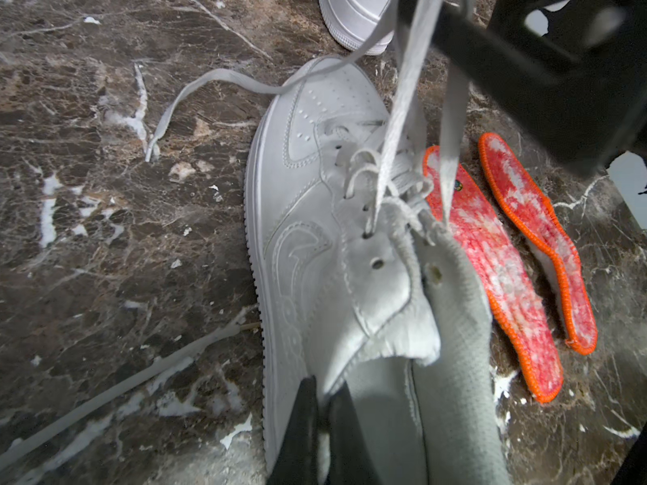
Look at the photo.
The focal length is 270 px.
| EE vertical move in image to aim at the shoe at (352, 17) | up |
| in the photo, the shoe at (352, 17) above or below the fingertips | above |
